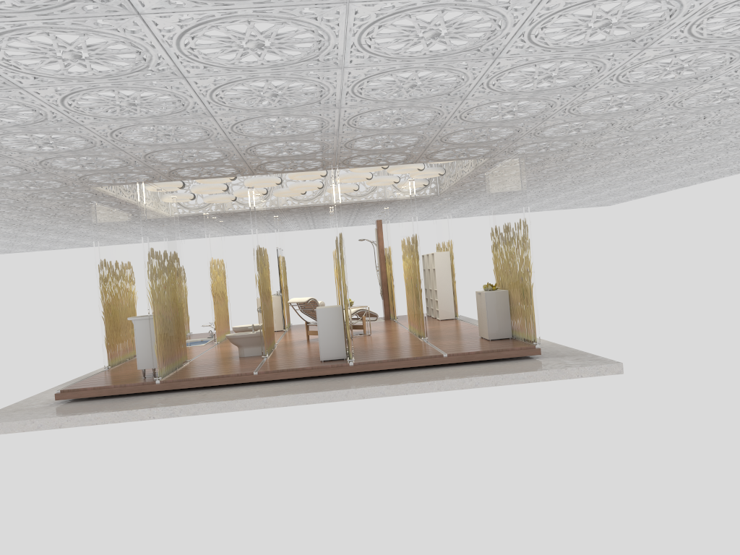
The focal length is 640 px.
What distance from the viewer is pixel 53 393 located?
356 inches

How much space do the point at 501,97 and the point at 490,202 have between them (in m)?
3.87

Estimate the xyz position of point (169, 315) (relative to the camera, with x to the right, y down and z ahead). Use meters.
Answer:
(-2.80, 0.53, 8.95)

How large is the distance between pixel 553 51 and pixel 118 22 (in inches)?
127

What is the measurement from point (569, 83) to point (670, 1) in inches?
71.5

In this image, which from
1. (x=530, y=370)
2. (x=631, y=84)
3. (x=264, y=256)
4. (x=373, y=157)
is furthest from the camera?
(x=264, y=256)

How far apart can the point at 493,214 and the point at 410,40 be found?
5.72 metres

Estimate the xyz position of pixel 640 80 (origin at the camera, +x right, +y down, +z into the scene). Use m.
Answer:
(2.62, -1.90, 6.19)

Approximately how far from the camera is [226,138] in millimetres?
7168

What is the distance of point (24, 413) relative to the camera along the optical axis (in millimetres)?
7623

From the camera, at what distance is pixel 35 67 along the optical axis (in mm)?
4491

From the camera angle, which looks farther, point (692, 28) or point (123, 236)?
point (123, 236)

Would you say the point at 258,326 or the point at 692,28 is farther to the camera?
the point at 258,326

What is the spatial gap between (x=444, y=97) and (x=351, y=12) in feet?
7.88

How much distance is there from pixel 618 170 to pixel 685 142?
9.15 feet

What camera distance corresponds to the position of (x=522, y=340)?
9.06 meters

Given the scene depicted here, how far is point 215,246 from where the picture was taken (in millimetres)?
13224

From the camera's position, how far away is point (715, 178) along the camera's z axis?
16.2m

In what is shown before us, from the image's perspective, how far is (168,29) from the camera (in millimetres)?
4081

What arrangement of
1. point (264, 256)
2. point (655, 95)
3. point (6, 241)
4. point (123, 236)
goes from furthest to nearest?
point (6, 241) → point (123, 236) → point (264, 256) → point (655, 95)

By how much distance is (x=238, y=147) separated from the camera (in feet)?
25.2

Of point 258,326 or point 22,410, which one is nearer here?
point 22,410

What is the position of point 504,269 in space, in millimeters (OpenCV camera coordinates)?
(2035, -126, 9678)
